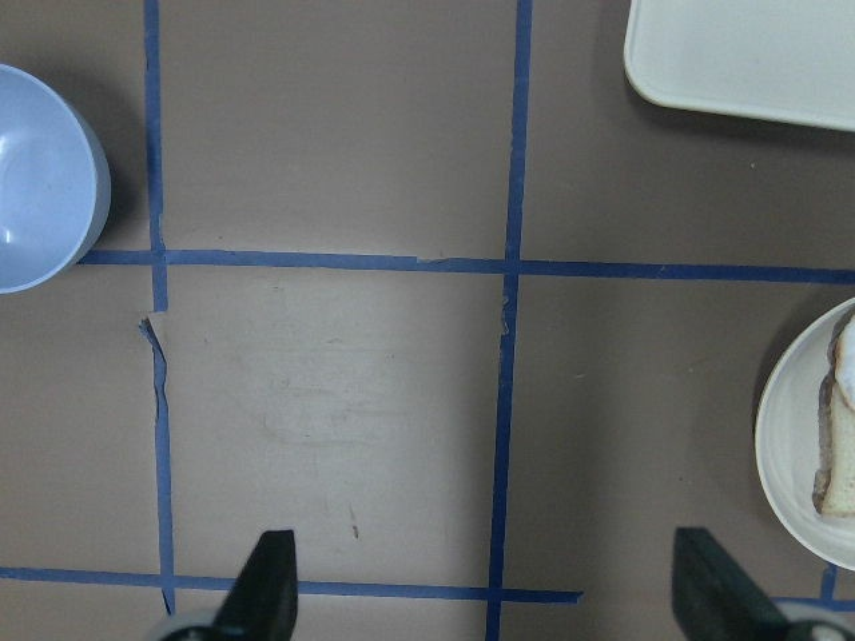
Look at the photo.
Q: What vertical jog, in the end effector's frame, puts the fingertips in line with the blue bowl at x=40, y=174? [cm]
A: It's 13.0 centimeters up in the gripper's frame.
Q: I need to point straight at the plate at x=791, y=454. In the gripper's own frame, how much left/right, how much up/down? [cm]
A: Move 23.8 centimeters to the right and 6.2 centimeters down.
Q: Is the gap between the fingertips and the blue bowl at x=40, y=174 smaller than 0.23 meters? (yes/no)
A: No.
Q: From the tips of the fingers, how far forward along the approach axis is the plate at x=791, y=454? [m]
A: Still 0.262 meters.
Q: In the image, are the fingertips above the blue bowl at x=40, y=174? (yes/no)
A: No.
